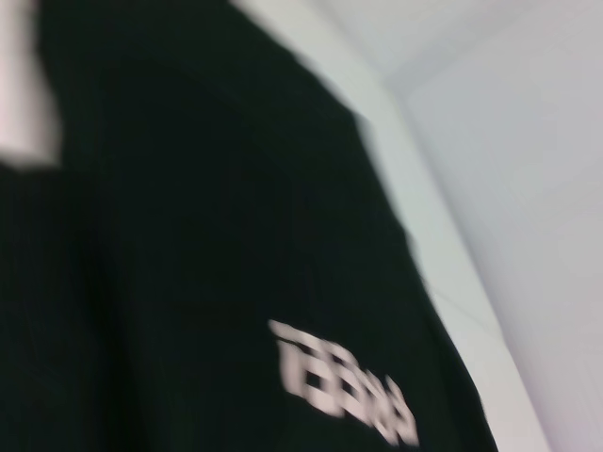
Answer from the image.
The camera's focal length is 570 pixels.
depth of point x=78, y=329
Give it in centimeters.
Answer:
Its depth is about 23.6 cm.
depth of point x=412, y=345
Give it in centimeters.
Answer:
Its depth is about 55.2 cm.
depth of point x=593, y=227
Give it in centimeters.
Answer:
Its depth is about 91.0 cm.
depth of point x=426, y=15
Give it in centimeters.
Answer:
Its depth is about 107.8 cm.
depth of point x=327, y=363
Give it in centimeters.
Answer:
Its depth is about 39.4 cm.
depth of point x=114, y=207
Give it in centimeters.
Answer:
Its depth is about 29.5 cm.
